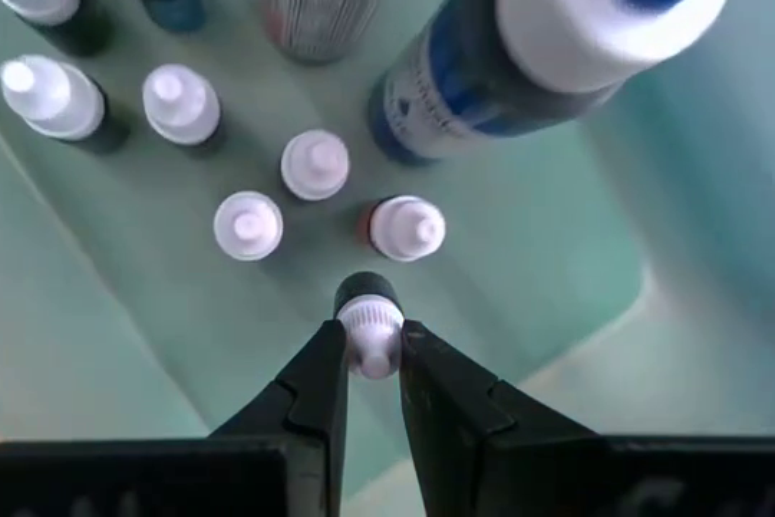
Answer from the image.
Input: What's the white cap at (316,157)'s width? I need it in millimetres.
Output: 19 mm.
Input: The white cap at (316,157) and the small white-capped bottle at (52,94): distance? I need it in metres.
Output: 0.065 m.
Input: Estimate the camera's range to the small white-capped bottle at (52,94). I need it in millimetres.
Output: 108 mm.
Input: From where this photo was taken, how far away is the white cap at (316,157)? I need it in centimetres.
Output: 12.7 cm.
